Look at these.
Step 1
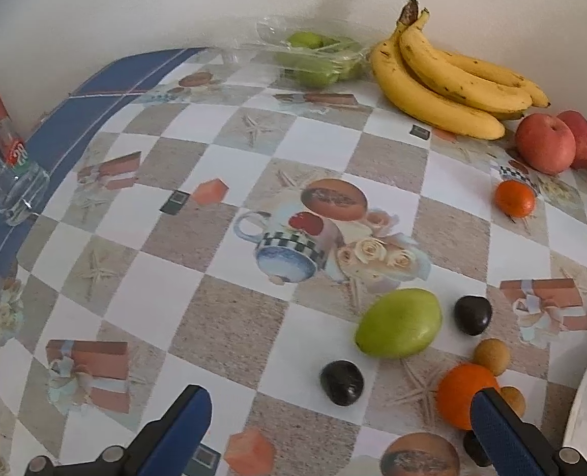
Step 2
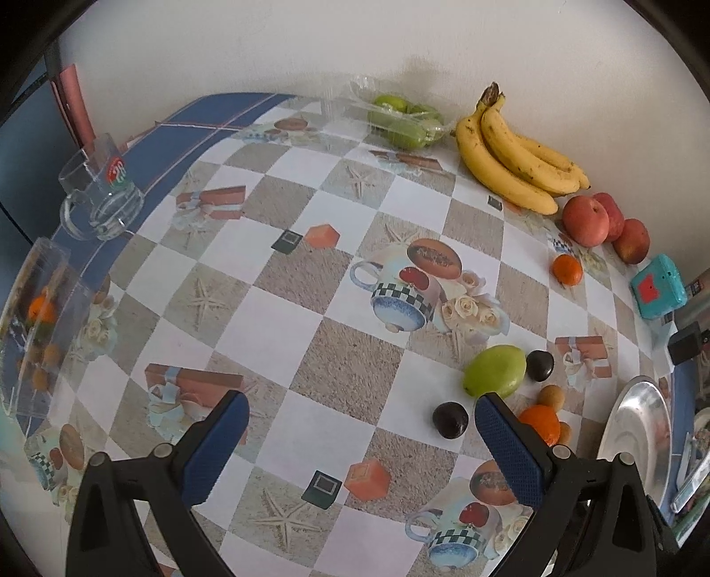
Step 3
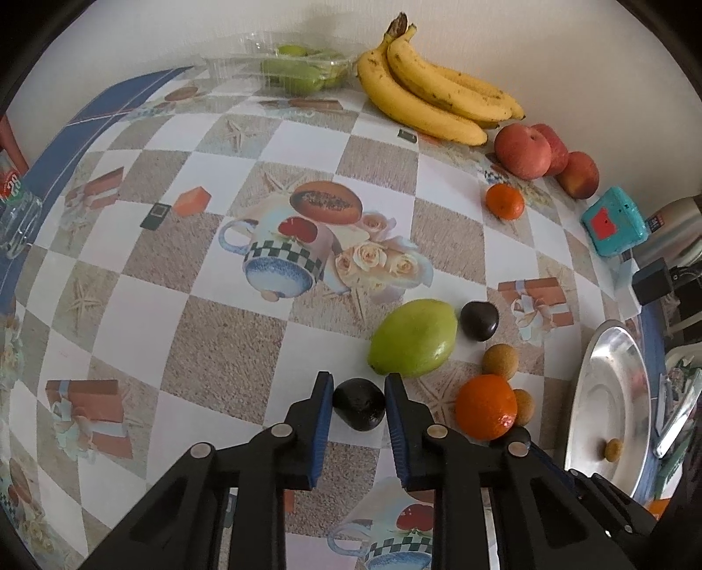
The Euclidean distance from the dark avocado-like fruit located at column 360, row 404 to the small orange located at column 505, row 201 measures 204 mm.
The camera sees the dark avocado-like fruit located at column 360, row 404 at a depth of 119 mm.
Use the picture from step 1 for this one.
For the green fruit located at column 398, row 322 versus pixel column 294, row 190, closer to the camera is the green fruit located at column 398, row 322.
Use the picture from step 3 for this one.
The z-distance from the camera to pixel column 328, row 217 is 183 mm.
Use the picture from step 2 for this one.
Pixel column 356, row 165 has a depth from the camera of 282 mm.
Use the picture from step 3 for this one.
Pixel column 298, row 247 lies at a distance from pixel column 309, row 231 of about 15 mm.
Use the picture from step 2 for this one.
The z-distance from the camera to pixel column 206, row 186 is 257 mm.
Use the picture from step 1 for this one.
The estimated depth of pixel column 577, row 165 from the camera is 272 mm.
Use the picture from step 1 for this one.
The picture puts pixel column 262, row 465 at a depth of 146 mm.
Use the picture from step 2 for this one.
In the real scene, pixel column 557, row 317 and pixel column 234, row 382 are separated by 304 mm, point to point.
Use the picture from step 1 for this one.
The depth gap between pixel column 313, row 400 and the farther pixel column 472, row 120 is 108 mm.
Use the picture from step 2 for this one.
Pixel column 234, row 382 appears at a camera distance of 181 mm.
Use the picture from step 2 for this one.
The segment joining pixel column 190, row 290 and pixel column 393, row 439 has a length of 206 mm.
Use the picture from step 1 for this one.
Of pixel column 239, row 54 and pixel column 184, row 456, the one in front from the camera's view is pixel column 184, row 456.
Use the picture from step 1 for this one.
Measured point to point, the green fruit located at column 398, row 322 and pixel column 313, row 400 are 69 mm apart.
